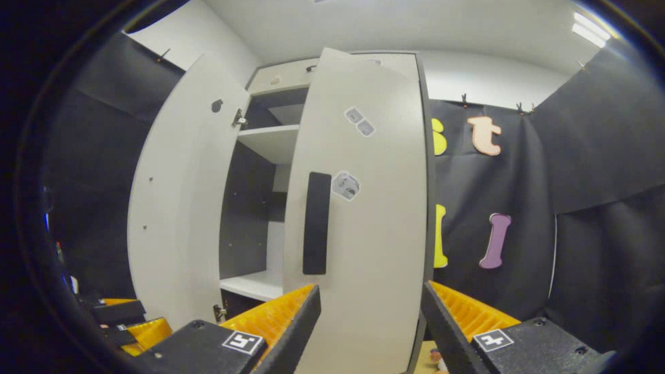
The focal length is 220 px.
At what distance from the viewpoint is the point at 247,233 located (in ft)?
2.154

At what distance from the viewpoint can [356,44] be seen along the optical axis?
1.635m

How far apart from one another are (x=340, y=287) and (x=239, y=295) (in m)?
0.427

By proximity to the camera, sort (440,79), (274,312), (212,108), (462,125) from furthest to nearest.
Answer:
1. (440,79)
2. (462,125)
3. (212,108)
4. (274,312)

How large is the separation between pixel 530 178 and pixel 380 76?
0.886 metres

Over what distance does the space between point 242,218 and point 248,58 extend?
1.993 m

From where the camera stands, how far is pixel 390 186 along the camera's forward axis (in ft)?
1.287

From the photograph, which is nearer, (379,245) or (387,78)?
(379,245)

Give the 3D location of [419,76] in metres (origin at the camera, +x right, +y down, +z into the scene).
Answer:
(0.215, -0.338, 0.472)

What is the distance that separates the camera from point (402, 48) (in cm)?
155.6

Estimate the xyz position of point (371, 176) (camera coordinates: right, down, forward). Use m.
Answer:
(0.072, -0.023, 0.397)

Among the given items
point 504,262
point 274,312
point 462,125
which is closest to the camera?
point 274,312

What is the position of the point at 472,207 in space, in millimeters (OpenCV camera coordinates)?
(604, 92, 795)

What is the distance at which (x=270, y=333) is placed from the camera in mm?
80

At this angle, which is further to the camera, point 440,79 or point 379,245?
point 440,79

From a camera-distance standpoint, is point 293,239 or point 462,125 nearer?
point 293,239

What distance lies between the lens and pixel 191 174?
0.420 m

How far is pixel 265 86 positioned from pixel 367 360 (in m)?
0.848

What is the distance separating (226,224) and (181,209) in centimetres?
18.5

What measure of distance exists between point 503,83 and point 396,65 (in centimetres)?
126.9

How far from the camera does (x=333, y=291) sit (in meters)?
0.345

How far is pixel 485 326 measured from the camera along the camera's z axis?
0.063 m

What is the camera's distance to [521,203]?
28.05 inches
